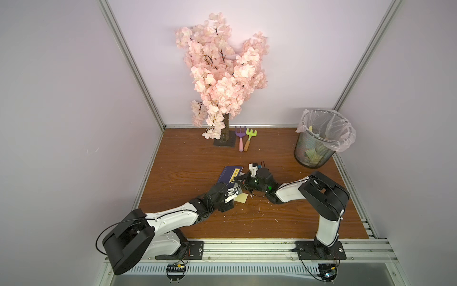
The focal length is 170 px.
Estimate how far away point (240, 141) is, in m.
1.129
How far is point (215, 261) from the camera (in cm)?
73.1
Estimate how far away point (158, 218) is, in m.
0.487
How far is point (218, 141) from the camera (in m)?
1.148
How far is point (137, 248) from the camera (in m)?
0.414
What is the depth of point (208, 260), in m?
0.731
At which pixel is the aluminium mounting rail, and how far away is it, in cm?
(218, 258), 74.0 cm
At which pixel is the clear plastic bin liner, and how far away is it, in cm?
(331, 128), 94.9 cm
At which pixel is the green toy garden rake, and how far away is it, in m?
(250, 134), 1.187 m
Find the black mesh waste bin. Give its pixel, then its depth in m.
(310, 151), 0.941 m
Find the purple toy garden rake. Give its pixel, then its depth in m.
(240, 134), 1.187 m
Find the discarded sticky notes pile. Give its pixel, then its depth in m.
(315, 158), 0.917 m
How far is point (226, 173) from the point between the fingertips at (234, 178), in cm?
9.0
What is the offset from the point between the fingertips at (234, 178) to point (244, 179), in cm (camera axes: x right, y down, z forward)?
4.6, -1.5, -9.0
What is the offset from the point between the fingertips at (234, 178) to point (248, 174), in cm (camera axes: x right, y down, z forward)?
6.8, -3.4, -7.5
